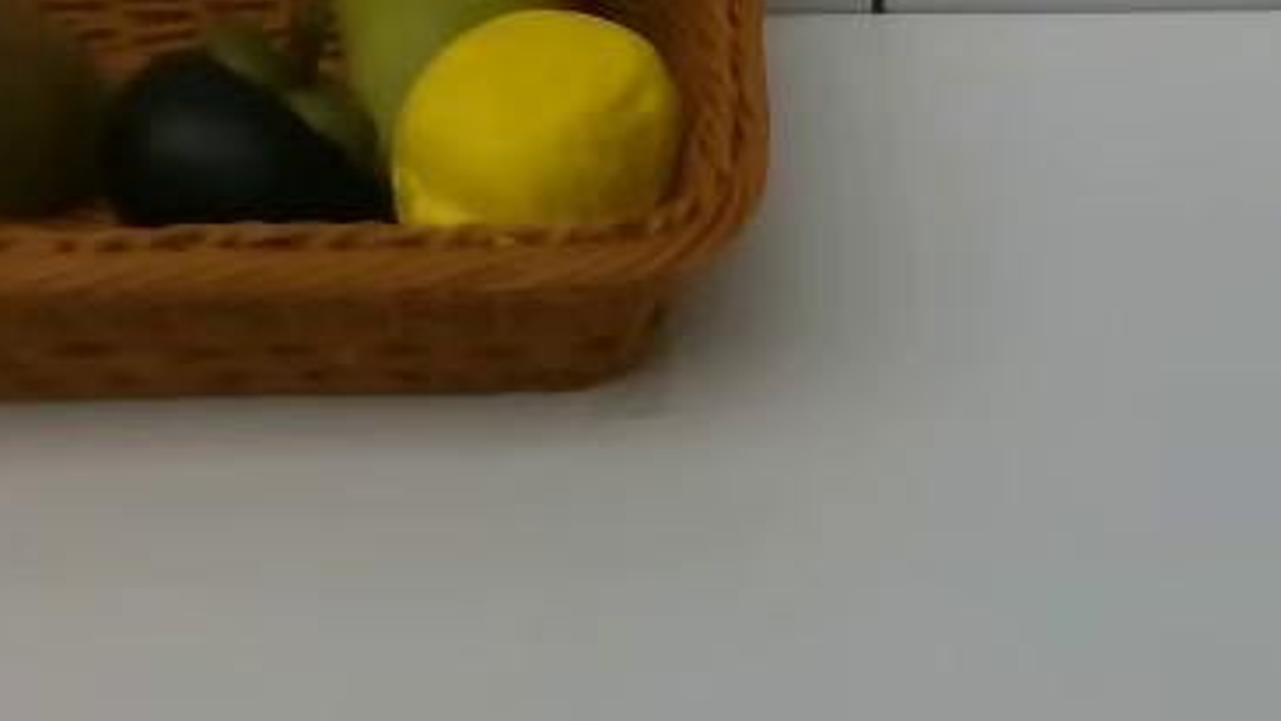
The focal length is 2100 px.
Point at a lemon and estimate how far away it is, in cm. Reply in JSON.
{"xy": [540, 117], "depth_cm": 50.7}
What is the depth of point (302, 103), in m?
0.523
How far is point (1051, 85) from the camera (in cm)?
64.9
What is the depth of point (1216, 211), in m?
0.608
